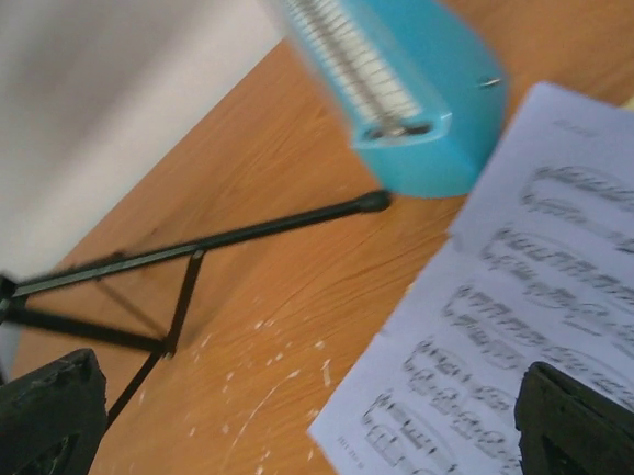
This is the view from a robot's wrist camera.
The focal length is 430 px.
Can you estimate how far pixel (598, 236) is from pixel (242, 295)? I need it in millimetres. roughly 312mm
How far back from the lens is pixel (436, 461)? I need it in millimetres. roughly 264mm
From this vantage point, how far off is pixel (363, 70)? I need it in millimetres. roughly 260mm
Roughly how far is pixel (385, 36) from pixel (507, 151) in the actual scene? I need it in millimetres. roughly 119mm
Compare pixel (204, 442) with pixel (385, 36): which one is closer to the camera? pixel (385, 36)
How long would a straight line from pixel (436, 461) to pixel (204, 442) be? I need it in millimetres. roughly 231mm
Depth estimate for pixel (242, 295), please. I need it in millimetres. roughly 442mm
